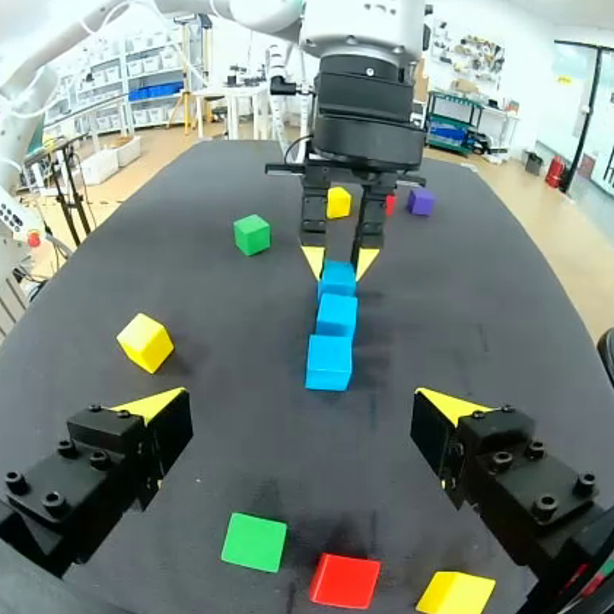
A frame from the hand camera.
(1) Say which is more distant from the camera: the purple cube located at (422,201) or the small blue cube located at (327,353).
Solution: The purple cube.
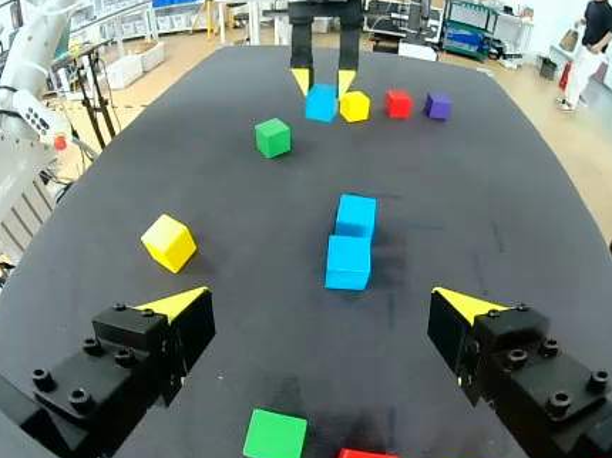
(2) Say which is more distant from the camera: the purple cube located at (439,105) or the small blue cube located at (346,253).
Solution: The purple cube.
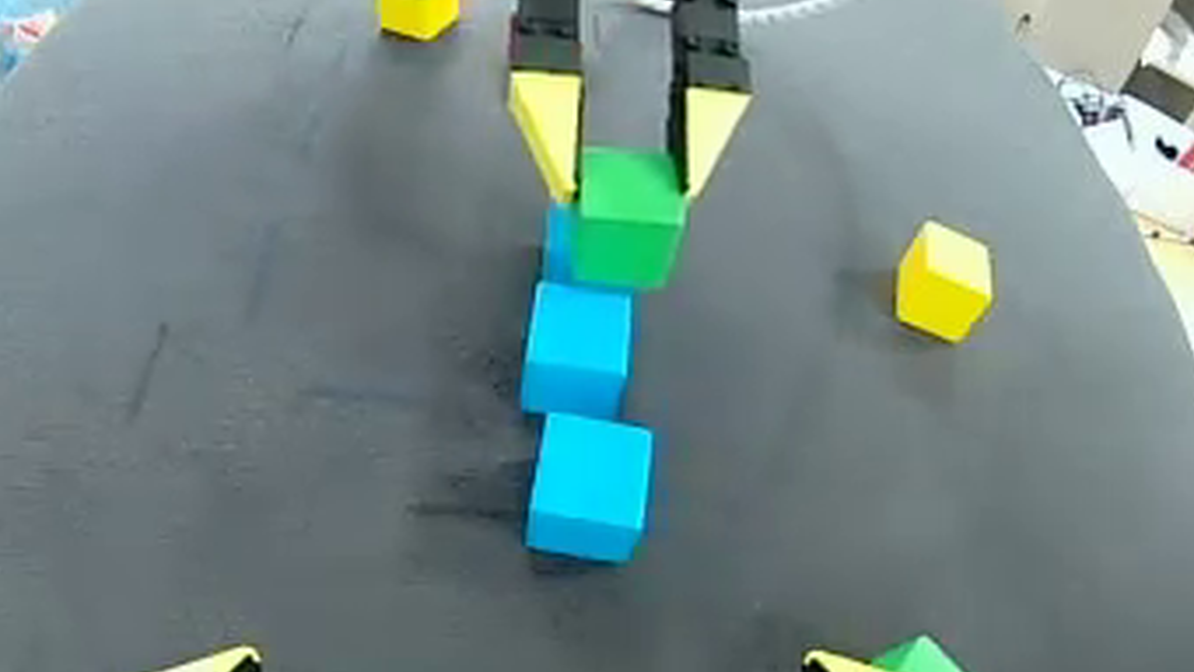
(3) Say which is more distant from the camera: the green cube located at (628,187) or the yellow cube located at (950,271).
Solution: The yellow cube.
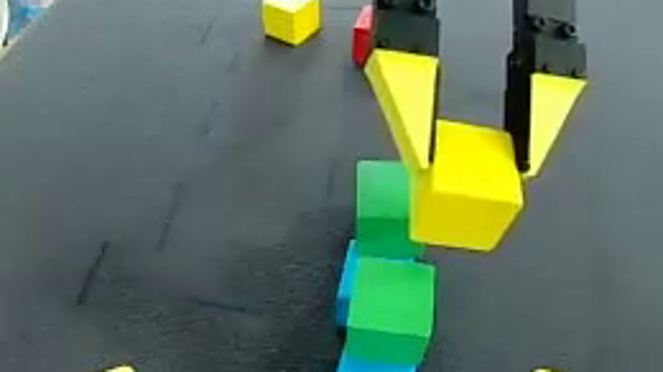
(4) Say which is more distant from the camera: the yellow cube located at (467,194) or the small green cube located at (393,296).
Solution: The small green cube.
